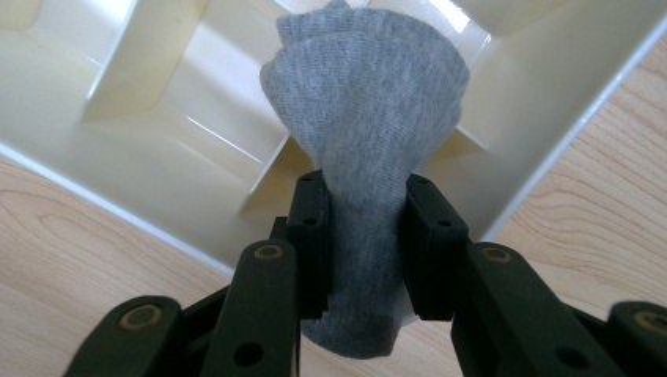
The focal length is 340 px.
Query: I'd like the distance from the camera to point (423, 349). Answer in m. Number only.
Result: 0.193
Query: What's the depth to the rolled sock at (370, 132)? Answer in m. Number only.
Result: 0.087
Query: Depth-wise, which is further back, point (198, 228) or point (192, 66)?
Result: point (192, 66)
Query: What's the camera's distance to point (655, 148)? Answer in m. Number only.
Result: 0.163
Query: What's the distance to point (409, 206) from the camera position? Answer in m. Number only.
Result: 0.086
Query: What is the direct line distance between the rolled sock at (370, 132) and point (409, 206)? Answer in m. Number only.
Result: 0.021
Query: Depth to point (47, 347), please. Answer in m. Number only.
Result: 0.190
